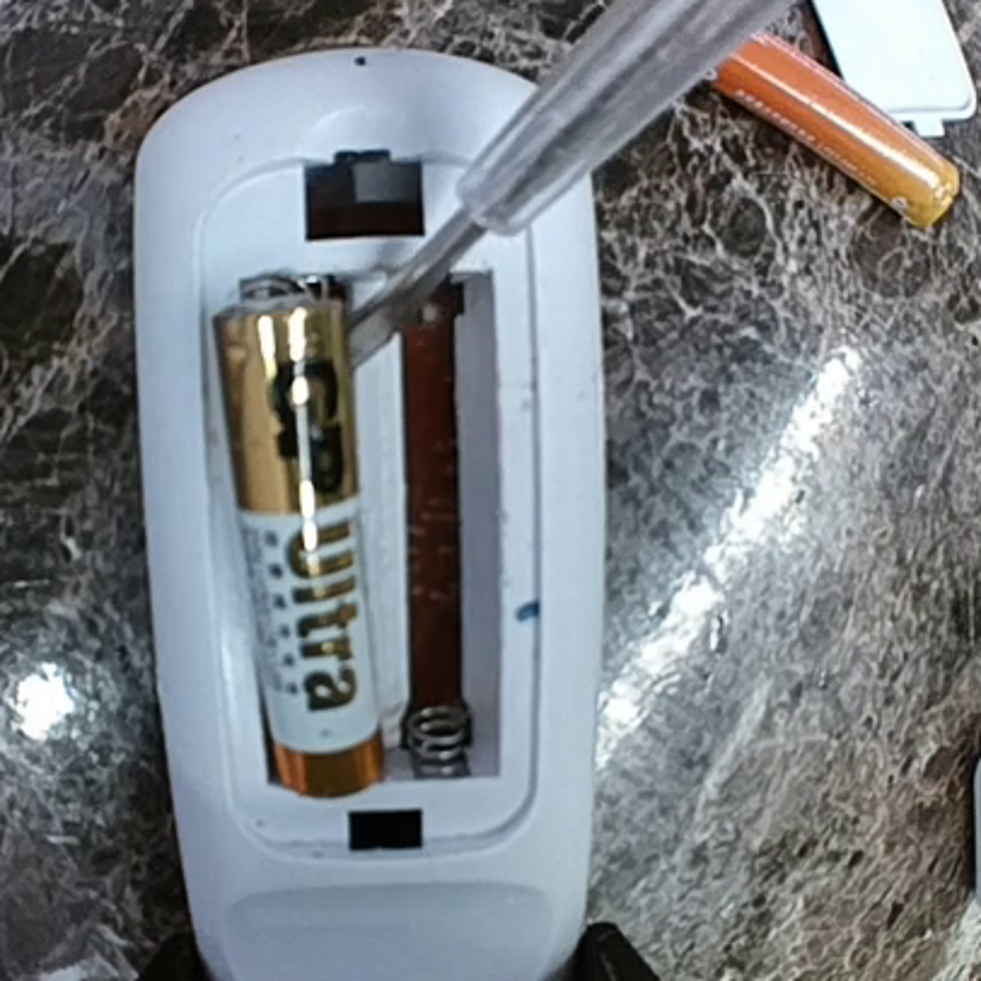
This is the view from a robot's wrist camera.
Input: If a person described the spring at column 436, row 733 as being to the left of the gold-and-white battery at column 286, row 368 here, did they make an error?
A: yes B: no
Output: A: yes
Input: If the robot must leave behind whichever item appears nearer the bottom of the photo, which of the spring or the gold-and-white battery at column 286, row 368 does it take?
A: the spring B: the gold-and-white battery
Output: B: the gold-and-white battery
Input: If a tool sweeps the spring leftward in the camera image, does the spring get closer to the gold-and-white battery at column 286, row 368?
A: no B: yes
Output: B: yes
